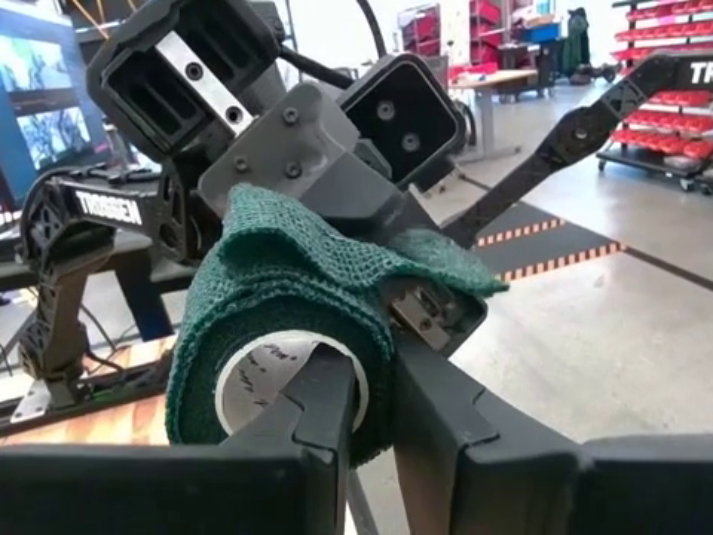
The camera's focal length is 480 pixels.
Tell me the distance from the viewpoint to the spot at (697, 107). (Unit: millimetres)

The range from the camera to the spot at (697, 107) is 3121 mm.

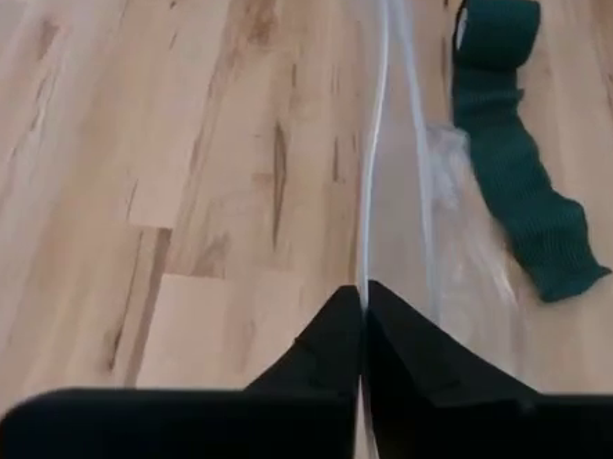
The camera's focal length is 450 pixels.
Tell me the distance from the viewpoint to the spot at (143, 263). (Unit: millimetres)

The range from the camera to the spot at (143, 263) is 296 mm.

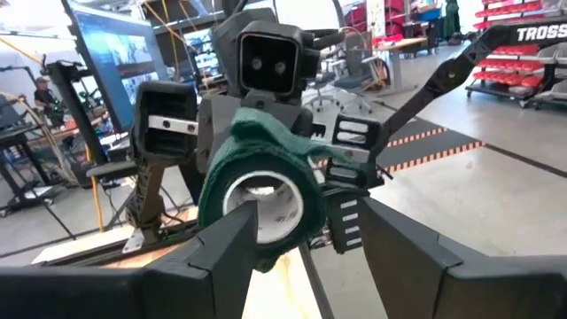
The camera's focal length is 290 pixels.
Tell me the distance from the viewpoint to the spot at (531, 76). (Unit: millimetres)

The range from the camera to the spot at (531, 76) is 2861 mm.

